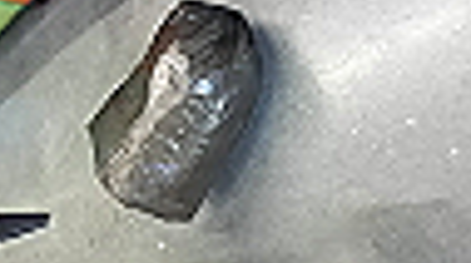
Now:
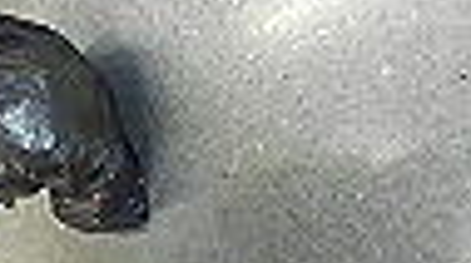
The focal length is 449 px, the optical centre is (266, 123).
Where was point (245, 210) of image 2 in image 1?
[338, 239]
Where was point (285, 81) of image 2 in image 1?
[378, 151]
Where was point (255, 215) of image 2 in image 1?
[346, 243]
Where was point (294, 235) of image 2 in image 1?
[377, 259]
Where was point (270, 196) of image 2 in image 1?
[360, 229]
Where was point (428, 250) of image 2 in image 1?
out of view
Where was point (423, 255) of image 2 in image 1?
out of view
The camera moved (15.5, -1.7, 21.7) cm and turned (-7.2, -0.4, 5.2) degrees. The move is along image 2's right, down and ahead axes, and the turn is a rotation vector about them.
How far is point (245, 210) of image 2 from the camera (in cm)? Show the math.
In image 1: (338, 239)
Lens distortion: small
Without the rotation = (338, 239) rotated by (7.2, 0.4, -5.2) degrees = (347, 174)
Disparity in x = 347 - 245 = 102 px
Pixels from centre = 347 - 266 = 81 px
Depth = (focal length * move right - pixels from centre * move ahead) / disparity = (449 * 15.5 - 81 * 21.7) / 102 = (6959.5 - 1757.7) / 102 = 5201.8 / 102 = 51.0 cm
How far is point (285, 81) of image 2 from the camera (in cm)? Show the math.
In image 1: (378, 151)
Lens distortion: small
Without the rotation = (378, 151) rotated by (7.2, 0.4, -5.2) degrees = (381, 84)
Disparity in x = 381 - 285 = 96 px
Pixels from centre = 381 - 266 = 115 px
Depth = (focal length * move right - pixels from centre * move ahead) / disparity = (449 * 15.5 - 115 * 21.7) / 96 = (6959.5 - 2495.5) / 96 = 4464 / 96 = 46.5 cm
